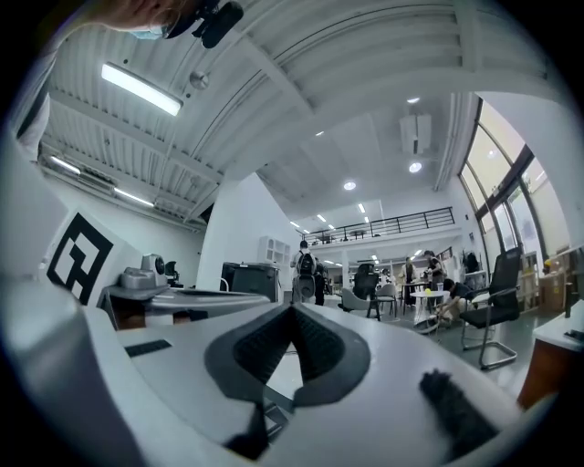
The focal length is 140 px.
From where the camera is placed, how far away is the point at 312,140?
4694 millimetres

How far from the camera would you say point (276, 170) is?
6.223 metres

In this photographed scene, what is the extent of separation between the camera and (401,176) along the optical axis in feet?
16.694

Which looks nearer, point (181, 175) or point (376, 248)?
point (181, 175)

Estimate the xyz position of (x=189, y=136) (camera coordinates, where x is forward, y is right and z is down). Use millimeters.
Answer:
(1400, -1481, -1399)

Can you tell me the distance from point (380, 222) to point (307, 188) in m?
4.111

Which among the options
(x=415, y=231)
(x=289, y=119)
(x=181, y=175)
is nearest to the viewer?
(x=289, y=119)

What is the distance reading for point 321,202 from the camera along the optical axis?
24.127 ft

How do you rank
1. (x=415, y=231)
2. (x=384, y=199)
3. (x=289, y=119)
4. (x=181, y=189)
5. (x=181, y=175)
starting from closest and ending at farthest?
(x=289, y=119)
(x=181, y=175)
(x=181, y=189)
(x=415, y=231)
(x=384, y=199)

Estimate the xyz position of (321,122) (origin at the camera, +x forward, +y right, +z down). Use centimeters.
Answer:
(113.9, 27.4, -113.5)

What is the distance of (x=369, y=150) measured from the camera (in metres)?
4.655

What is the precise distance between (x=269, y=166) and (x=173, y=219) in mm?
4544

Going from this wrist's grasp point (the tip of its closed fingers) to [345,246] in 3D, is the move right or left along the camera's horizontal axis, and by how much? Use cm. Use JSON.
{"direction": "right", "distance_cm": 238.3}

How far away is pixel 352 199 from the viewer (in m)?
6.428

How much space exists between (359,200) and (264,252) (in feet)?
17.708

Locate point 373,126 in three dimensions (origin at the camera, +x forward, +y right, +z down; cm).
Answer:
(364.7, 276.8, -381.7)

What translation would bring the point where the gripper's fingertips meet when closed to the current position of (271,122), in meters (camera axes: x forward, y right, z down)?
(1.254, -0.268, -1.404)

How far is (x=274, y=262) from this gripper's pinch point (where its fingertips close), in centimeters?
330.7

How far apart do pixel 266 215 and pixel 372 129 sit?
4.792 m

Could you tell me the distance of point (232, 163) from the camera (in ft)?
6.527

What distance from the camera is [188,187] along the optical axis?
2.511 m

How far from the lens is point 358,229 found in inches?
258.78

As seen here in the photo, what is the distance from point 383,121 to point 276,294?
233.44 inches

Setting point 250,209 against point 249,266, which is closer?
point 249,266

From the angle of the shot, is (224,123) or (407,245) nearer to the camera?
(224,123)

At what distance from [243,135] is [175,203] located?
2652 mm

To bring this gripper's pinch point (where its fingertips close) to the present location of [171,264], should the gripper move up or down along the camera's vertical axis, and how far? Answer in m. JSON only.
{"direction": "down", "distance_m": 0.284}
